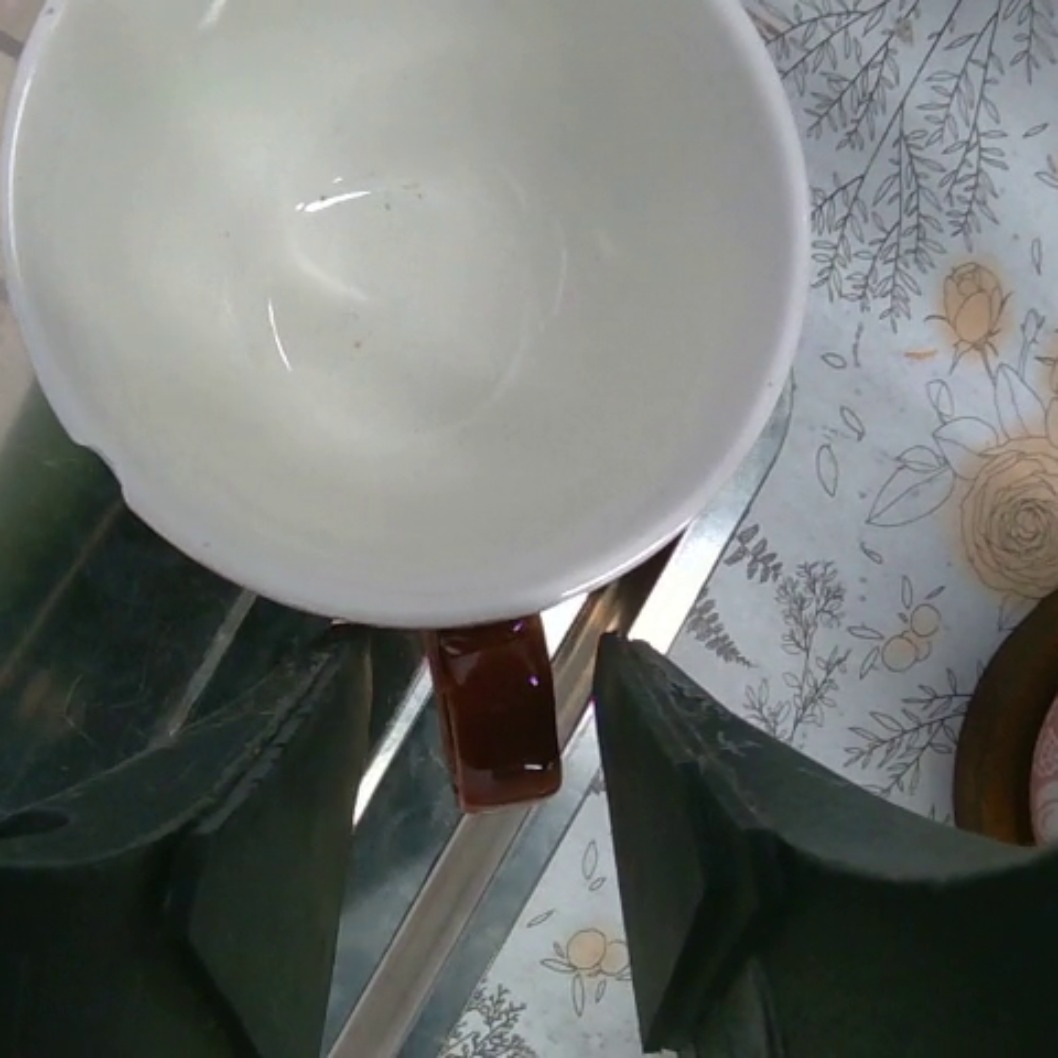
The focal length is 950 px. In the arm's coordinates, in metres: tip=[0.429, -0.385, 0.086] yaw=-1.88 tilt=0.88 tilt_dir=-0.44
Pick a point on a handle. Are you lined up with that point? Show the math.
Handle: pixel (488, 660)
Going straight down, the gripper lands at: (482, 658)
Gap right in the image ≈ 0.000 m
Gap up in the image ≈ 0.000 m
Image right, in the arm's axes = (cos(yaw), sin(yaw)) = (cos(-1.88), sin(-1.88)) = (-0.304, -0.953)
Image up, in the arm's axes = (-sin(yaw), cos(yaw)) = (0.953, -0.304)
Move = gap right × image right + gap up × image up = 0.000 × (-0.304, -0.953) + 0.000 × (0.953, -0.304) = (0.000, 0.000) m
New position = tip + move = (0.429, -0.385) + (0.000, 0.000) = (0.429, -0.385) m
Length of the move = √(0.000² + 0.000²) = 0.000 m
Lined up (within 0.02 m)? 0.000 < 0.02, so yes
